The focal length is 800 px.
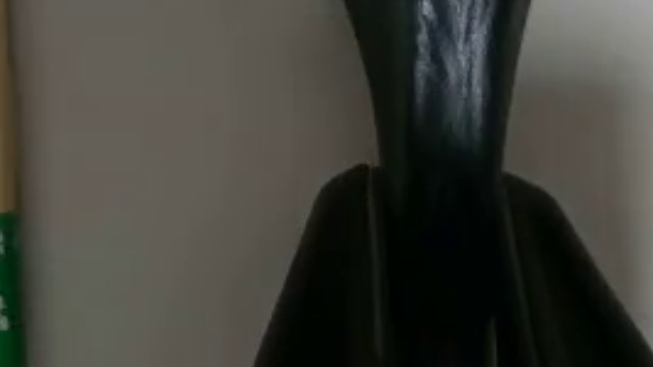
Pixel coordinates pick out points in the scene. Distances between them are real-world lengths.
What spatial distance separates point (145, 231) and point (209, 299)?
0.053ft

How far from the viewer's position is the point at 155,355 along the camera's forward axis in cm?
14.3

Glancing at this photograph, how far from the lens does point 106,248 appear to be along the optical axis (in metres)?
0.140

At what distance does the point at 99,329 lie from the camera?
0.466 feet

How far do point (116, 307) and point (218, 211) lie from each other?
2.5 centimetres

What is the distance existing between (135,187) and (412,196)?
0.054 metres

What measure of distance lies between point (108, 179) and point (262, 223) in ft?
0.089

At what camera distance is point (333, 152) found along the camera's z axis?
136 millimetres

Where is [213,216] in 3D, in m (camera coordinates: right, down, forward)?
(-0.019, 0.006, 0.139)

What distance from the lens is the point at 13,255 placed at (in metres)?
0.135

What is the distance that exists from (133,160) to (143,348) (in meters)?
0.034

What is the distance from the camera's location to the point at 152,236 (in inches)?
5.51

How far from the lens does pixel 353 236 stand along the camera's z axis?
0.352ft

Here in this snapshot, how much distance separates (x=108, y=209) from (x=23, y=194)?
0.047 feet

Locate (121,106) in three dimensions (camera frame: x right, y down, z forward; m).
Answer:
(-0.034, -0.013, 0.136)

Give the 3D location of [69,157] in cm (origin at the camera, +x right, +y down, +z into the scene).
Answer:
(-4.3, -0.4, 13.8)

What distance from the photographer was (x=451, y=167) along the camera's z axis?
0.106m

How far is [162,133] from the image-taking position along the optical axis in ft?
0.449
